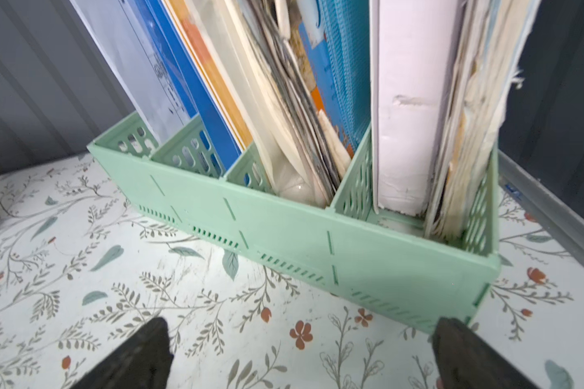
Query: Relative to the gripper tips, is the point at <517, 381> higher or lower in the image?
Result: Lower.
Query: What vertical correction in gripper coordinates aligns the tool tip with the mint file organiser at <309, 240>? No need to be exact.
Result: 3 cm down.
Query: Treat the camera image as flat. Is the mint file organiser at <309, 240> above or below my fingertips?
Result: Above.
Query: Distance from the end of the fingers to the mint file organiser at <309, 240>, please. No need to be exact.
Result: 9 cm.
